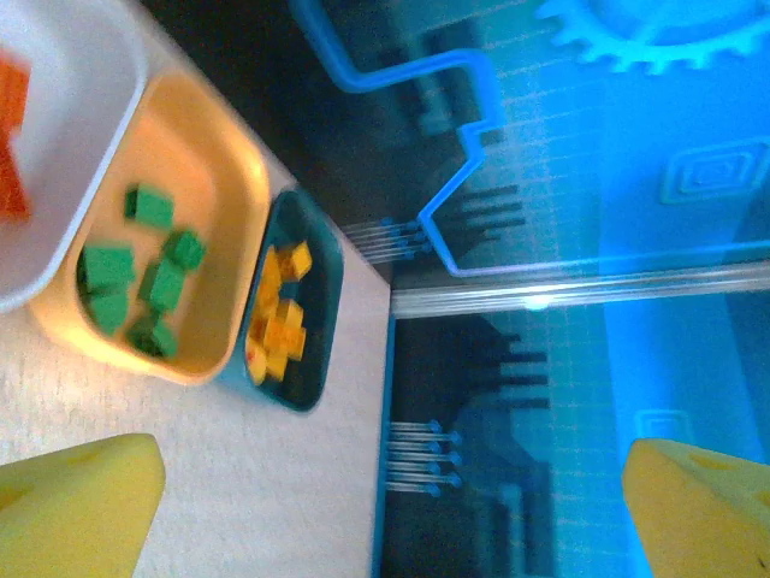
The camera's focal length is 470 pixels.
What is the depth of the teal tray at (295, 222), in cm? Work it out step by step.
Actual size ≈ 23.4 cm
Edge pixels: (269, 397), (321, 212)
Size in the image = √((321 - 269)² + (397 - 212)²) = 192 px
Distance from the camera = focal length × actual size / size in the image = 470 × 23.4 / 192 = 57.3 cm
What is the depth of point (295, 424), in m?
0.616
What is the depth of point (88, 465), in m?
0.075
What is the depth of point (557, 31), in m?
0.436
